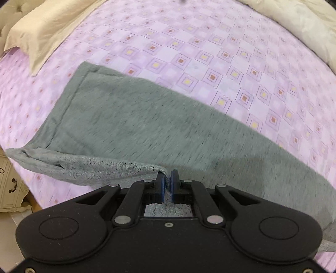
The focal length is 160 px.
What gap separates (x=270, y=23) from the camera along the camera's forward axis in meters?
0.348

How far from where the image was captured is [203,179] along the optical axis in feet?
0.753

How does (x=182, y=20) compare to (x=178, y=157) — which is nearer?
(x=178, y=157)

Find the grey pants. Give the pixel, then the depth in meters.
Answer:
(159, 126), 0.256 meters

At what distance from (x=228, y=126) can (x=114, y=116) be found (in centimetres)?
20.0

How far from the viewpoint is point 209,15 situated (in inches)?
13.85

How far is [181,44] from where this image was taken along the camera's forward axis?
1.051 feet

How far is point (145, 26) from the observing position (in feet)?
1.116

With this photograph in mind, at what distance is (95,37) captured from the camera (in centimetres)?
33.9

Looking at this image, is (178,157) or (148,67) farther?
(148,67)

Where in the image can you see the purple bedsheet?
(241, 63)

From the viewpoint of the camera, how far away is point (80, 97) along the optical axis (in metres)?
0.278

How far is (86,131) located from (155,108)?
0.437 feet

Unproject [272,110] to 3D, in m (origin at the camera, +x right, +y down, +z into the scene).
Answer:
(0.219, -0.063, 0.280)

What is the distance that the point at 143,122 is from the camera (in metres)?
0.259

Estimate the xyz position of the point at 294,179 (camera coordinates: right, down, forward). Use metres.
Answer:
(0.250, 0.080, 0.234)

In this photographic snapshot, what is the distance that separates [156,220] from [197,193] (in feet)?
0.111

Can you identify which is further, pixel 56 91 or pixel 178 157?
pixel 56 91

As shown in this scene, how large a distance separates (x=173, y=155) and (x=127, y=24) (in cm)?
38.9
